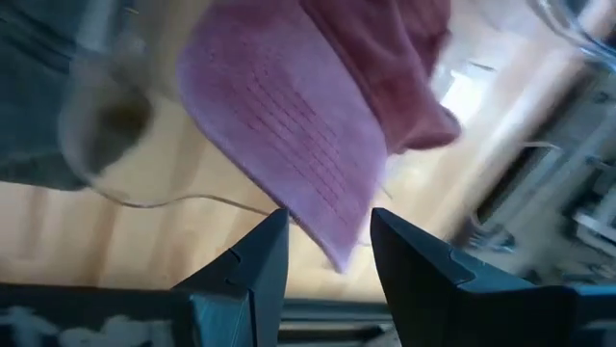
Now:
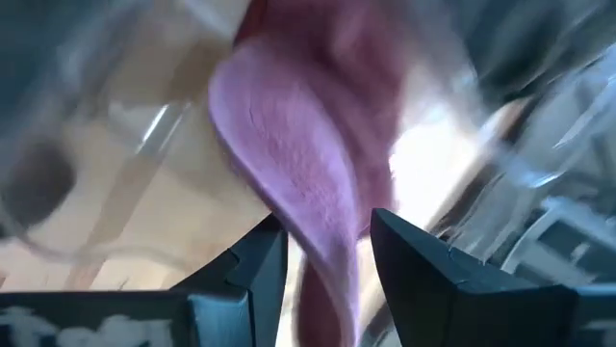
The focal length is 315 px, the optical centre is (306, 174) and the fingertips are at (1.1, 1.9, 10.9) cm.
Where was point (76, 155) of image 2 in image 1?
[147, 102]
